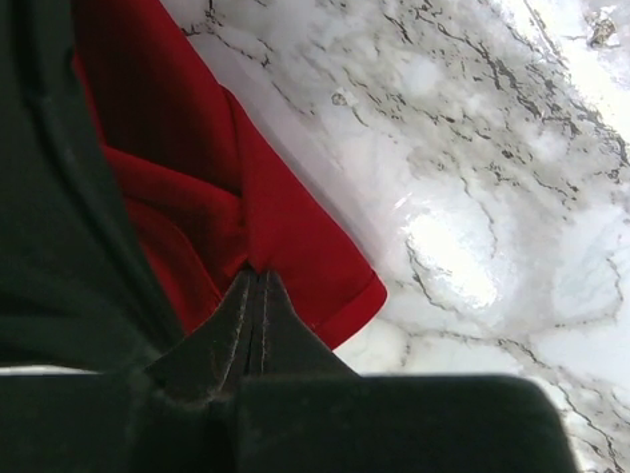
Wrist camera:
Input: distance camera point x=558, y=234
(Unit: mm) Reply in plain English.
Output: 163 millimeters or so.
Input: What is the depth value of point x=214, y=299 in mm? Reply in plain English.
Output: 160 millimeters or so.
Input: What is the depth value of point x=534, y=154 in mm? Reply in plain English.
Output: I'd estimate 153 millimeters.
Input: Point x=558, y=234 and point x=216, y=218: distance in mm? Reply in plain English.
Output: My estimate is 103 millimeters.
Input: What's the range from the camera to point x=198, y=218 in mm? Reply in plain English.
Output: Point x=198, y=218 sits about 152 millimeters away.
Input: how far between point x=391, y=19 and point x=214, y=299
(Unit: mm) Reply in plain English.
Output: They're about 96 millimeters apart.
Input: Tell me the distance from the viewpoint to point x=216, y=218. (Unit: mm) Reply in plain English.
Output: The depth is 152 millimeters.
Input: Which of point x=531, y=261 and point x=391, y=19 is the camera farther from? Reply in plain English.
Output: Looks like point x=531, y=261.
